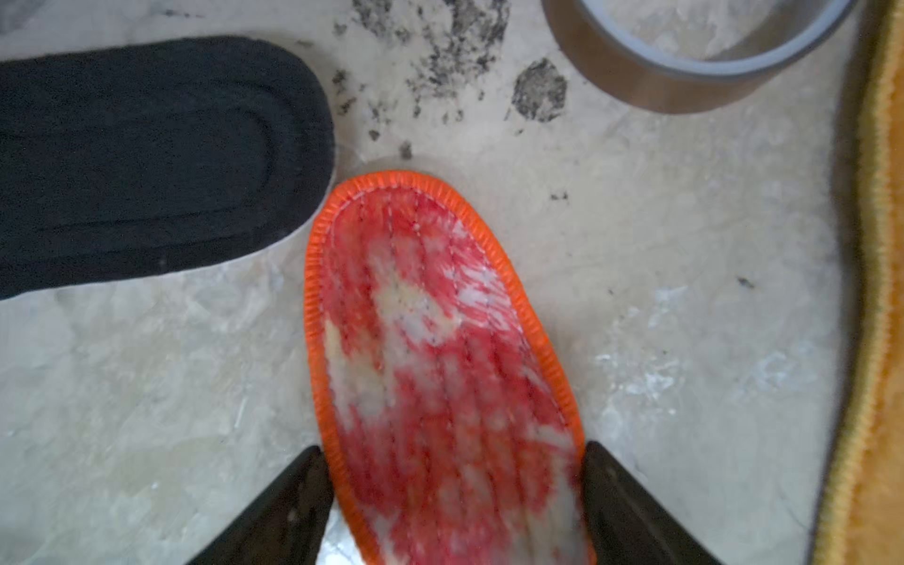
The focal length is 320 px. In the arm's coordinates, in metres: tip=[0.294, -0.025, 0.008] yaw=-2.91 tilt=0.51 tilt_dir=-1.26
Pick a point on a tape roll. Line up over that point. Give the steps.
Tape roll: pixel (685, 83)
Where the gripper would land: (452, 462)
Error right in the image ~ 0.065 m
Error up in the image ~ 0.102 m
Image right, in the arm's axes = (cos(yaw), sin(yaw)) = (cos(-2.91), sin(-2.91)) = (-0.973, -0.230)
Image up, in the arm's axes = (-sin(yaw), cos(yaw)) = (0.230, -0.973)
Move = error right * image right + error up * image up = 0.065 * (-0.973, -0.230) + 0.102 * (0.230, -0.973) = (-0.040, -0.114) m
Target = tip + move = (0.294, -0.025) + (-0.040, -0.114) = (0.254, -0.139) m
Distance to move = sqrt((-0.040)**2 + (-0.114)**2) = 0.121 m
Lined up before moving (within 0.02 m)? 0.121 >= 0.02, so no
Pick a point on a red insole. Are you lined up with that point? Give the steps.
Red insole: pixel (430, 318)
Where the gripper would land: (452, 462)
Error right in the image ~ -0.006 m
Error up in the image ~ 0.040 m
Image right, in the arm's axes = (cos(yaw), sin(yaw)) = (cos(-2.91), sin(-2.91)) = (-0.973, -0.230)
Image up, in the arm's axes = (-sin(yaw), cos(yaw)) = (0.230, -0.973)
Move = error right * image right + error up * image up = -0.006 * (-0.973, -0.230) + 0.040 * (0.230, -0.973) = (0.015, -0.038) m
Target = tip + move = (0.294, -0.025) + (0.015, -0.038) = (0.309, -0.063) m
Distance to move = sqrt(0.015**2 + (-0.038)**2) = 0.041 m
Lined up (within 0.02 m)? 0.041 >= 0.02, so no
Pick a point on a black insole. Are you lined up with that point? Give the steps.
Black insole: pixel (147, 147)
Where the gripper would land: (452, 462)
Error right in the image ~ -0.096 m
Error up in the image ~ 0.089 m
Image right, in the arm's axes = (cos(yaw), sin(yaw)) = (cos(-2.91), sin(-2.91)) = (-0.973, -0.230)
Image up, in the arm's axes = (-sin(yaw), cos(yaw)) = (0.230, -0.973)
Move = error right * image right + error up * image up = -0.096 * (-0.973, -0.230) + 0.089 * (0.230, -0.973) = (0.114, -0.065) m
Target = tip + move = (0.294, -0.025) + (0.114, -0.065) = (0.408, -0.090) m
Distance to move = sqrt(0.114**2 + (-0.065)**2) = 0.131 m
Lined up (within 0.02 m)? 0.131 >= 0.02, so no
